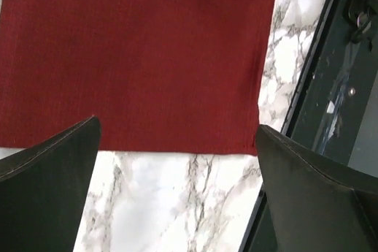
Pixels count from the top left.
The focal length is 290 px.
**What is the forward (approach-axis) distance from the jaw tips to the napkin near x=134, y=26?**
It's 12.2 cm.

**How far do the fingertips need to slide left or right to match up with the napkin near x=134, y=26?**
3.9 cm left.

